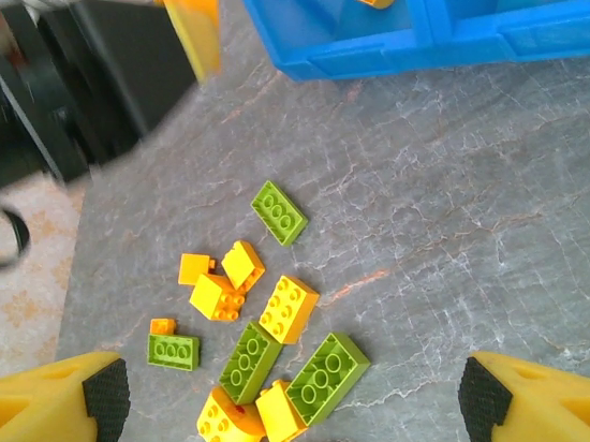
**Question:** Taking the orange lego @ <231, 428> as the fixed target, in which direction, right or left, must the blue bin @ <465, 12> travel within the frame?
(A) right (B) left
**Answer:** B

**Question:** Which way does the orange lego @ <231, 428> have to go in the picture to reach the blue bin @ <465, 12>? Up or down?
(A) up (B) down
**Answer:** A

**Question:** left or right: the green lego @ <271, 205> position relative to gripper in the image?
(A) right (B) left
**Answer:** B

**Question:** To place the blue bin @ <465, 12> at the green brick @ <338, 364>, which direction across the image would it travel, left or right?
(A) left (B) right
**Answer:** A

**Question:** Would going 0.35 m forward leave the gripper's fingertips short of the orange lego @ <231, 428>?
(A) Yes (B) No
**Answer:** B

**Question:** With the blue bin @ <465, 12> as the fixed target, is the green brick @ <338, 364> moved down or up in the image?
(A) up (B) down
**Answer:** A

**Question:** is the green lego @ <271, 205> down or up from the blue bin @ <465, 12> in the photo? pick one
(A) down (B) up
**Answer:** A

